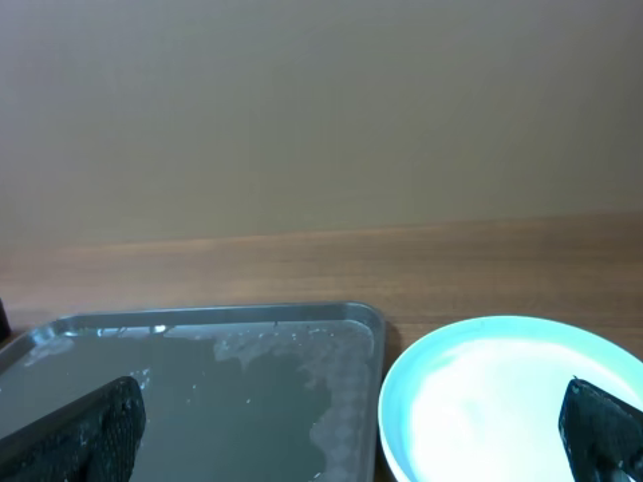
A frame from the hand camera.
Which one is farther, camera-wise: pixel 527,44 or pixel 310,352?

pixel 527,44

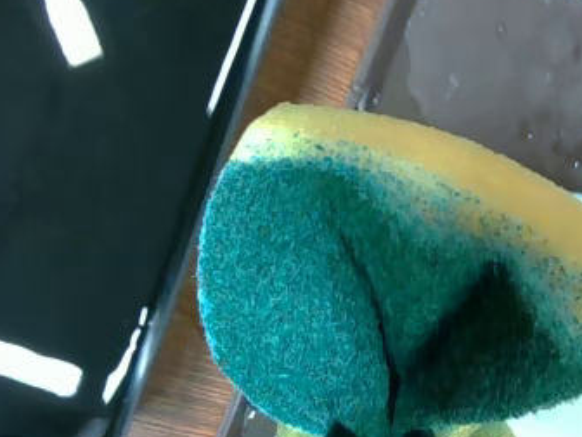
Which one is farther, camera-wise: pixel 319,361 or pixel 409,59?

pixel 409,59

